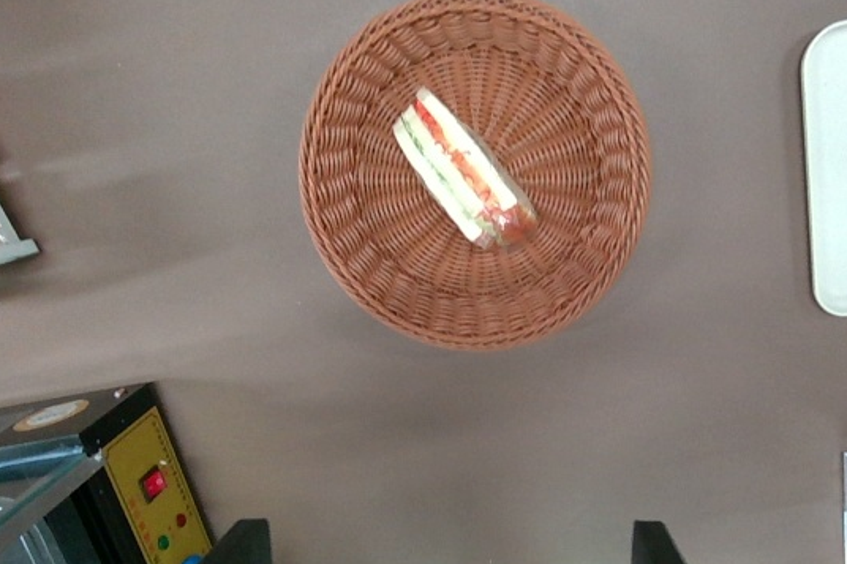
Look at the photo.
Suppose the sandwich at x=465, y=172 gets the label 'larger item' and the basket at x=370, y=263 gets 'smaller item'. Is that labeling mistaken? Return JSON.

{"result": "yes"}

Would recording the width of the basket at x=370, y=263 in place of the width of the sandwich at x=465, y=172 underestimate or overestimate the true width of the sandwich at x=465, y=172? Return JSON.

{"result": "overestimate"}

